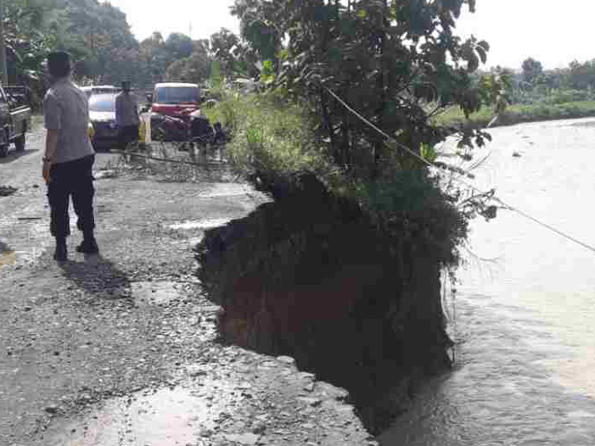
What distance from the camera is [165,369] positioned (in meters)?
4.58

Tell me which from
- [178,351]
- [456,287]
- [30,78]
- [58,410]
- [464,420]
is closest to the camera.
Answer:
[58,410]

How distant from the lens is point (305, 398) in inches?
170

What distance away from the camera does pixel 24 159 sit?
1667 centimetres

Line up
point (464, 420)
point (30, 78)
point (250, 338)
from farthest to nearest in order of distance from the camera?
point (30, 78), point (464, 420), point (250, 338)

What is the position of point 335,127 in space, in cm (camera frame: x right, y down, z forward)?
(57, -146, 1176)

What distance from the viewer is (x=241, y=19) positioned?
11803mm

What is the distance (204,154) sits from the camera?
14155 millimetres

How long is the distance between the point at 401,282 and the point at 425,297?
539 mm

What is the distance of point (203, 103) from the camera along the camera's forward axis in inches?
709

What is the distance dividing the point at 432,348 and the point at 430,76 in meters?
3.66

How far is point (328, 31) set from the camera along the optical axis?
10958 millimetres

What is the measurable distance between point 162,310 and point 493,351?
25.5 feet

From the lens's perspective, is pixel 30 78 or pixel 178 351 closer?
pixel 178 351

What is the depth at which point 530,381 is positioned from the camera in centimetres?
1093

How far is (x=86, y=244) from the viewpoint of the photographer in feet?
23.6

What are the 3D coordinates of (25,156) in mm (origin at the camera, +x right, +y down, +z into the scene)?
(-6378, -1574, 17440)

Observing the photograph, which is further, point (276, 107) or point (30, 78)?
point (30, 78)

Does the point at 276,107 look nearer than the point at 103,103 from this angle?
Yes

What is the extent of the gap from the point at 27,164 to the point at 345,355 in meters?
9.50

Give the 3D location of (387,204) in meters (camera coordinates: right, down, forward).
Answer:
(1.10, -0.22, 9.51)

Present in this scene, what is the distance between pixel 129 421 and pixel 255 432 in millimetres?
680

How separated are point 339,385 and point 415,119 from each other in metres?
4.02
